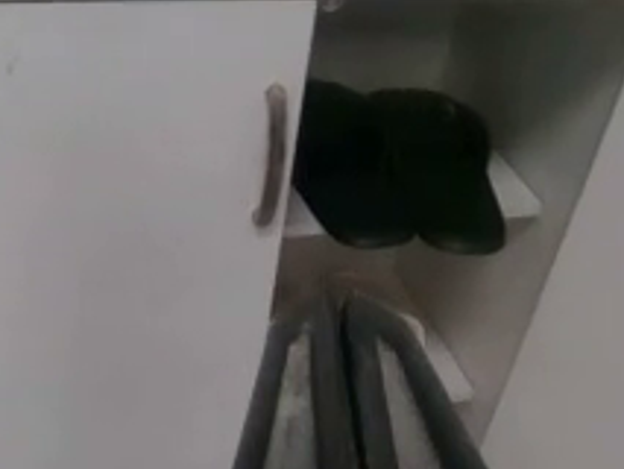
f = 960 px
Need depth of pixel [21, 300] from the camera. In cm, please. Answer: Around 52.6 centimetres.
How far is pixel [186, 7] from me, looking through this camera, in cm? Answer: Around 46.2 centimetres.
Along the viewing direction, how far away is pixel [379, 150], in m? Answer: Around 0.720 metres.
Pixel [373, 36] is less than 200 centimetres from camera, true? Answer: Yep.
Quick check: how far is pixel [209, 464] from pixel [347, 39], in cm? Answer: Around 36.9 centimetres.
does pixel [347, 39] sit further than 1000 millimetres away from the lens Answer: Nope.
